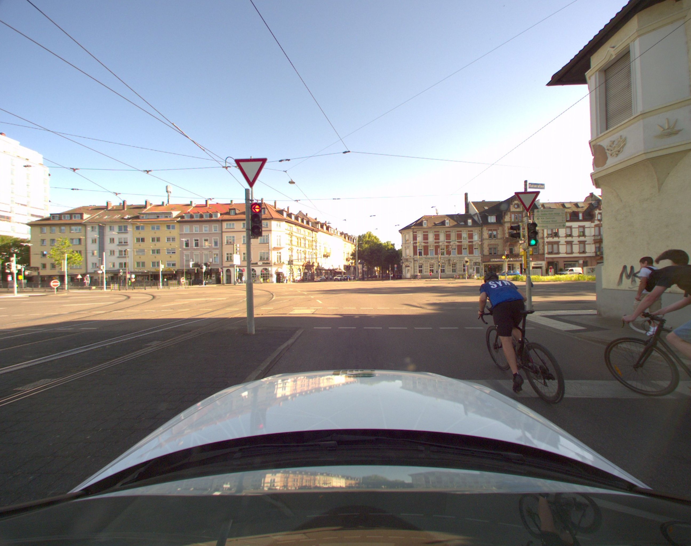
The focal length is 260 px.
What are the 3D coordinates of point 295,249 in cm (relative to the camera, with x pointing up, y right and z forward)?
(539, -1360, 6434)

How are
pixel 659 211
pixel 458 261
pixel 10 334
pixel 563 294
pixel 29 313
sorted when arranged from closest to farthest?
pixel 659 211 < pixel 10 334 < pixel 29 313 < pixel 563 294 < pixel 458 261

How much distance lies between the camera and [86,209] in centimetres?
6431

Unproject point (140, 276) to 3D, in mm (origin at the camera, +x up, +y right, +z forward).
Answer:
(-1118, -49461, 61061)

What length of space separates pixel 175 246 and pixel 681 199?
7063 cm

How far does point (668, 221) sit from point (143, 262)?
75.3 metres

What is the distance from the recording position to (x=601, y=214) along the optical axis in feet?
24.4

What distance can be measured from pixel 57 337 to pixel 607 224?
14.8 m

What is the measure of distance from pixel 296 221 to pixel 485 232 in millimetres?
45147

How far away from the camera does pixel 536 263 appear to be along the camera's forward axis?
56970mm

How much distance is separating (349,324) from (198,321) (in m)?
4.74

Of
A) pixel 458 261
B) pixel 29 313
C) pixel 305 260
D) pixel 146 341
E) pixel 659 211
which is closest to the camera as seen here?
pixel 146 341

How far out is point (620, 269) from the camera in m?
7.02

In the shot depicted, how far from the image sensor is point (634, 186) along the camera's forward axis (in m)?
6.60

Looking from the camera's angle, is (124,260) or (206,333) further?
(124,260)

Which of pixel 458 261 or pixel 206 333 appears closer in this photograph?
pixel 206 333

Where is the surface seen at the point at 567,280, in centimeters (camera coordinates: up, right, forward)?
(-94, 2328, 2768)

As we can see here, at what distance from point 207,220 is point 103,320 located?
56191 mm

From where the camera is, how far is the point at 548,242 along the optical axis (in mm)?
56946

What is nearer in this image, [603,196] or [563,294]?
[603,196]

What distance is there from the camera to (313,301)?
13.4 metres

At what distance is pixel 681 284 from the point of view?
2.69 m

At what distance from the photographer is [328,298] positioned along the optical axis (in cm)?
1483
